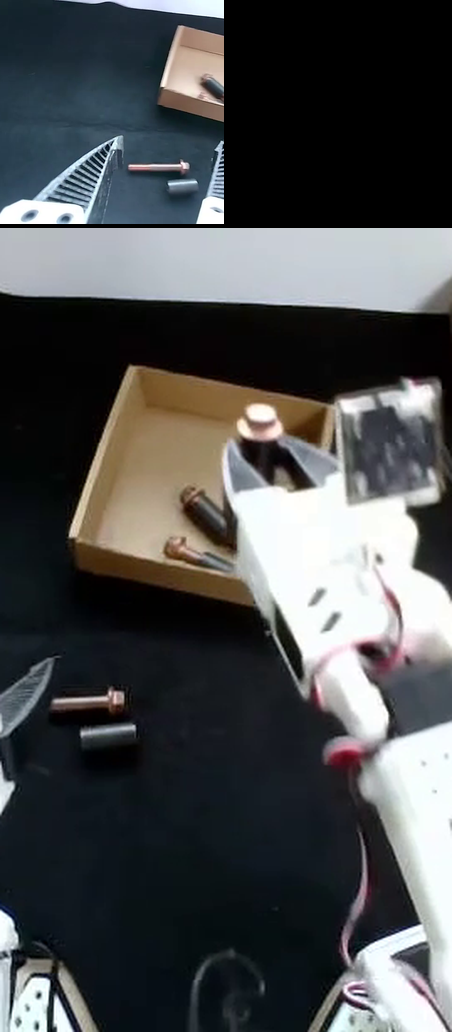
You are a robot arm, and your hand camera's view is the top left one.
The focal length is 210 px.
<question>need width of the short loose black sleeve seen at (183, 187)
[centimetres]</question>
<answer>1.6 cm</answer>
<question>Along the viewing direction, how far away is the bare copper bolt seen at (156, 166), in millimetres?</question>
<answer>259 mm</answer>
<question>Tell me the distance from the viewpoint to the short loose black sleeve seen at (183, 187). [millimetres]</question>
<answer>241 mm</answer>
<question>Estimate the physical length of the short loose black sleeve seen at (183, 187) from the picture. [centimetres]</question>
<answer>3.5 cm</answer>
